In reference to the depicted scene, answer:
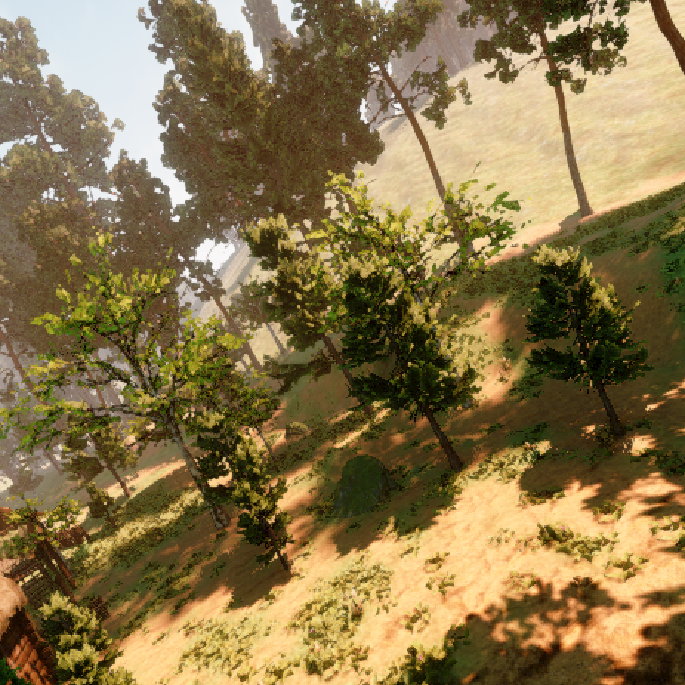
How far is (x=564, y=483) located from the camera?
13.8 meters

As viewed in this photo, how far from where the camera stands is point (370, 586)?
1325 cm

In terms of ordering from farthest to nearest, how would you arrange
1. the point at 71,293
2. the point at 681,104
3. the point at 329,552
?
1. the point at 71,293
2. the point at 681,104
3. the point at 329,552

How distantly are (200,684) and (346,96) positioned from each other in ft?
141

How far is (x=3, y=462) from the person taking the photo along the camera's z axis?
223 ft

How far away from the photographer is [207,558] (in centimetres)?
2047

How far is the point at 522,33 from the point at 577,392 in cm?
2605

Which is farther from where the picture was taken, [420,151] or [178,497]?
[420,151]

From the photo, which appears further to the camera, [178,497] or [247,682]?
[178,497]

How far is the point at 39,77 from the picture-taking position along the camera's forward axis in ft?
216

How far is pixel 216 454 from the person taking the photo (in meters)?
18.5

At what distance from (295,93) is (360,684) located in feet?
150

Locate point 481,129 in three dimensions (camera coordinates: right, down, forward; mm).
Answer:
(19744, -30273, 72057)

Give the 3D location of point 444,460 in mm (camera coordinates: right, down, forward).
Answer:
(4081, 4855, 19052)

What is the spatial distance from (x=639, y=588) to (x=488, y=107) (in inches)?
3102

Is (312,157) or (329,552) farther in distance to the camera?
(312,157)

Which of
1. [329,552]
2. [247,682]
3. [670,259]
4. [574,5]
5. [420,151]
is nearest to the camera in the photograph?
[247,682]

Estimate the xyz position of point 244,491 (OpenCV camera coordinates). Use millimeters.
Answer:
(-3467, 5296, 16116)

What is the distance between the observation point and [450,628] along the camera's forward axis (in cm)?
1044

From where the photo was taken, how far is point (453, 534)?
45.6ft

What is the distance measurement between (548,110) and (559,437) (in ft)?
190

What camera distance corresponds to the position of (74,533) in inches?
1257

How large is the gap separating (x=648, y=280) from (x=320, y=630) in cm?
1940
